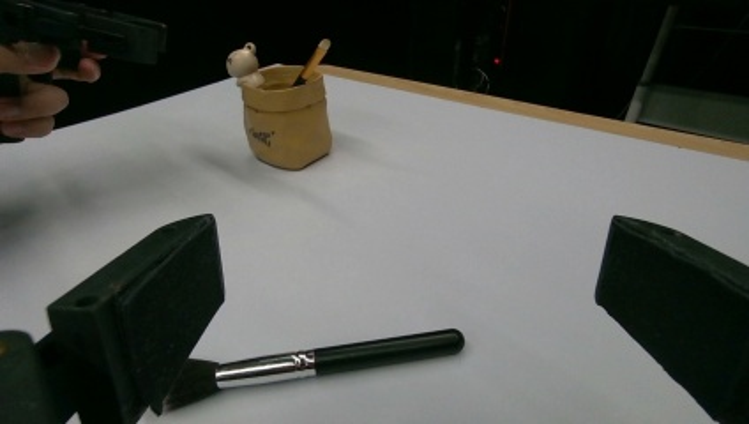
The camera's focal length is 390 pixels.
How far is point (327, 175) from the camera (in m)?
0.346
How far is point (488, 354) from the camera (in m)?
0.190
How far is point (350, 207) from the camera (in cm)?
30.4
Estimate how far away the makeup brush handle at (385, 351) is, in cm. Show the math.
Physical size ≈ 7.2 cm
Endpoints: (314, 362), (462, 340)
Apparent size = √((462 - 314)² + (362 - 340)²) = 150 px
Depth = focal length × physical size / apparent size = 390 × 7.2 / 150 = 18.7 cm
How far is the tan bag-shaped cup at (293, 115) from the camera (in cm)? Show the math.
Physical size ≈ 7.6 cm
Endpoints: (244, 123), (326, 111)
Apparent size = √((326 - 244)² + (123 - 111)²) = 83 px
Depth = focal length × physical size / apparent size = 390 × 7.6 / 83 = 35.7 cm
